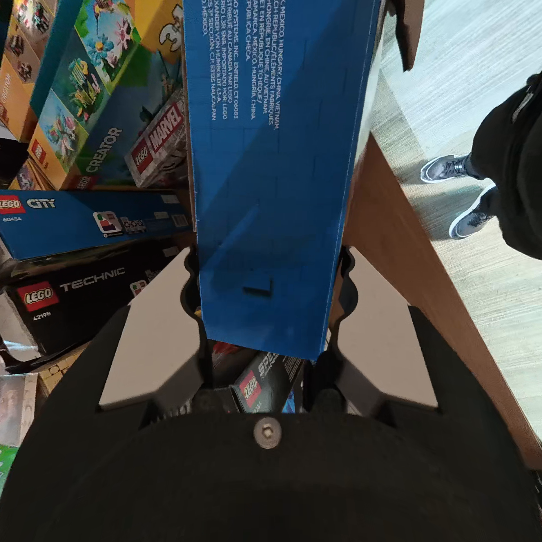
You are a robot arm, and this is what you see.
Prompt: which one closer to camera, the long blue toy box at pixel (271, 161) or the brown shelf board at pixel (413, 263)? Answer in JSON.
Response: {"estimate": "long blue toy box"}

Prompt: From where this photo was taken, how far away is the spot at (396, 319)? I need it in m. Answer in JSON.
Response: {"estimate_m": 0.082}

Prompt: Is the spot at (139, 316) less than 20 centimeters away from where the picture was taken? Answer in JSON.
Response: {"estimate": true}

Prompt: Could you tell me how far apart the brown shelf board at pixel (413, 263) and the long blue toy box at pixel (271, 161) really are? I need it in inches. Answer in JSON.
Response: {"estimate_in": 12.0}

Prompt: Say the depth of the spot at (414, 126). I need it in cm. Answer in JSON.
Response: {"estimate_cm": 119.9}

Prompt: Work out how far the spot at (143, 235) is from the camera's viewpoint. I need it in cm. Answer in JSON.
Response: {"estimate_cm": 35.6}

